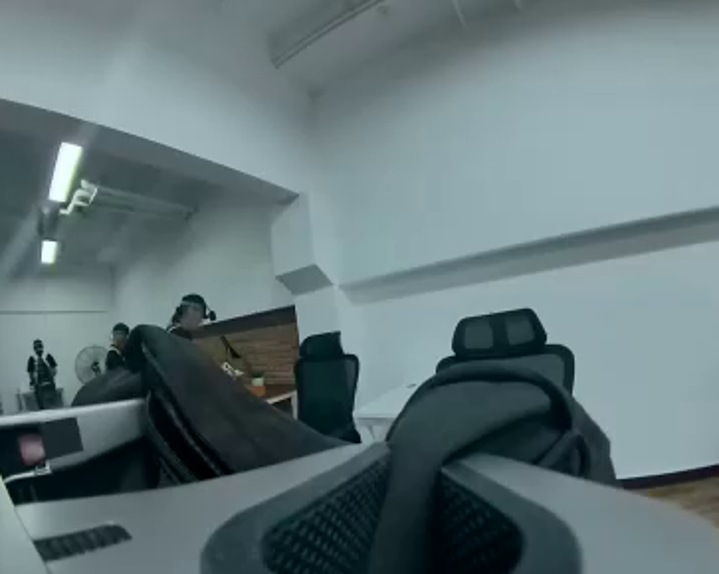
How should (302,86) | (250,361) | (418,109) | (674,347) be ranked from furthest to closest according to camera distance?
(250,361)
(302,86)
(418,109)
(674,347)

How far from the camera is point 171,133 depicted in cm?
127.2

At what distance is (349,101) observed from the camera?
6.605 ft

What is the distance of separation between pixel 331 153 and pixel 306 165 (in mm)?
202

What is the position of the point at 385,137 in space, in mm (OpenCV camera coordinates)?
(150, -968, 1827)

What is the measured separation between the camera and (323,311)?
203.8 centimetres

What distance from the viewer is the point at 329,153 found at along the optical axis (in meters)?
2.088

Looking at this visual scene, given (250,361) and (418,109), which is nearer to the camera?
(418,109)

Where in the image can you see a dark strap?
[414, 513]

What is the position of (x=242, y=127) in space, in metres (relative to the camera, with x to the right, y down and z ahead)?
(-0.704, -0.942, 1.642)

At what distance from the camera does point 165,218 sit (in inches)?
139.84

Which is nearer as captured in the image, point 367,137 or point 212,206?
point 367,137

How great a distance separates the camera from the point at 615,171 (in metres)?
1.087

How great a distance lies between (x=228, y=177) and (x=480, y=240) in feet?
4.790

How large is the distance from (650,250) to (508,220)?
0.763m

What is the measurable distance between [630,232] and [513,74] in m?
1.082

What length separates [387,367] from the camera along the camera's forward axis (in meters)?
1.937

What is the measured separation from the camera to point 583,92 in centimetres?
115.5
